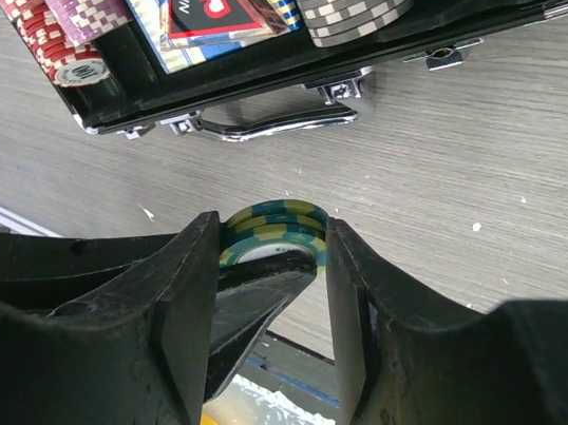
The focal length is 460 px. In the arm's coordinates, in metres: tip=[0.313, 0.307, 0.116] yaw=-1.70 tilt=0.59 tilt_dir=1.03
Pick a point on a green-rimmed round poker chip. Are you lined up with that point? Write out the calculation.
Green-rimmed round poker chip: at (270, 239)
Where the gripper would land: (378, 109)
Offset right in the image: about 0.002 m
Offset up in the image: about -0.002 m
Image right, in the arm's axes = (cos(yaw), sin(yaw)) = (cos(-1.70), sin(-1.70)) = (-0.129, -0.992)
Image up, in the arm's axes = (-sin(yaw), cos(yaw)) = (0.992, -0.129)
Move = offset right * image right + offset up * image up = 0.002 * (-0.129, -0.992) + (-0.002) * (0.992, -0.129) = (-0.002, -0.002) m
Target = tip + move = (0.313, 0.307) + (-0.002, -0.002) = (0.311, 0.305) m
Length of the move = sqrt((-0.002)^2 + (-0.002)^2) = 0.003 m
Lined up (within 0.02 m)? 0.003 < 0.02, so yes
